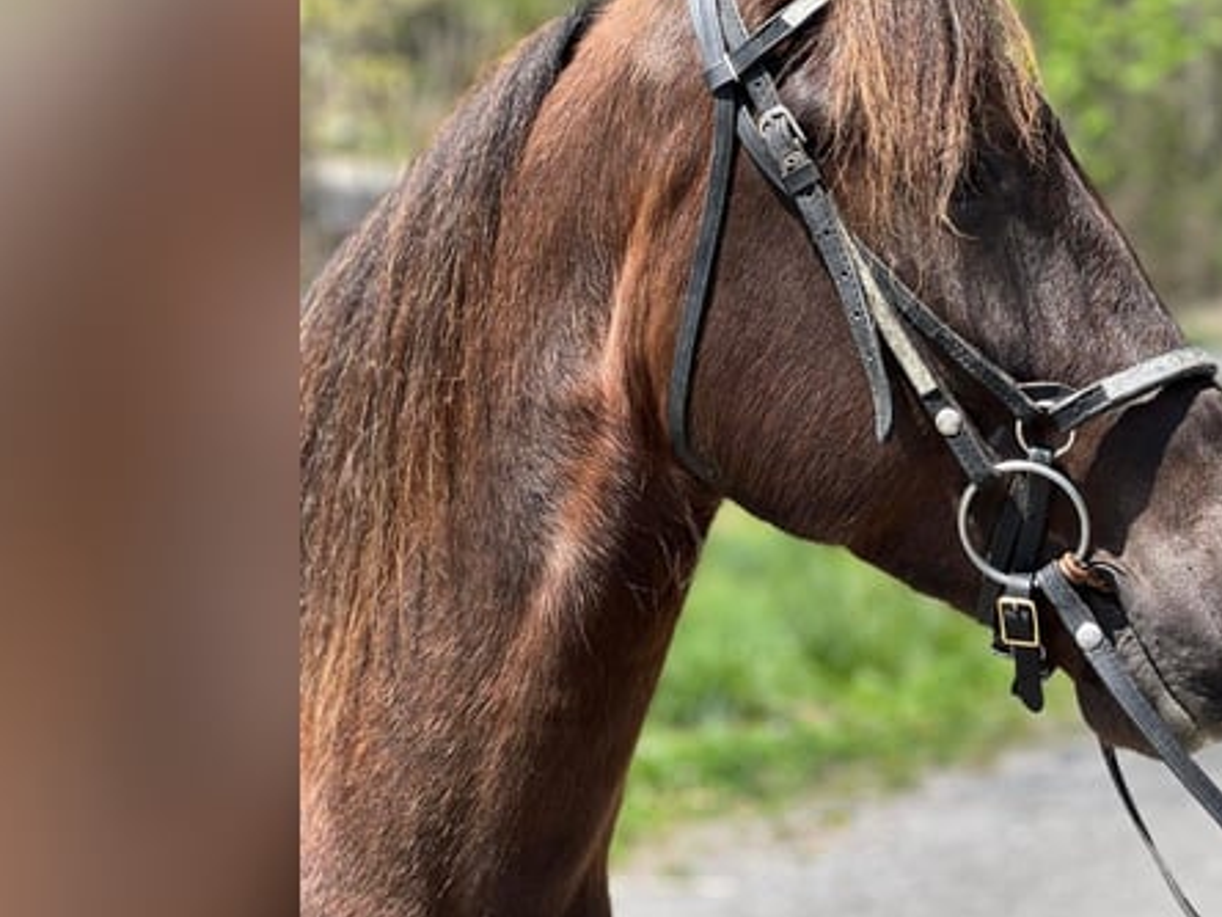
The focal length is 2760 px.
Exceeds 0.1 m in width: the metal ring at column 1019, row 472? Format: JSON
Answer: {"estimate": false}
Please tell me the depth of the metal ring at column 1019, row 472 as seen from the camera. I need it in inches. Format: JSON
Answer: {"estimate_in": 67.7}
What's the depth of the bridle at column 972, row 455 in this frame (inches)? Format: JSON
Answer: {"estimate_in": 67.9}
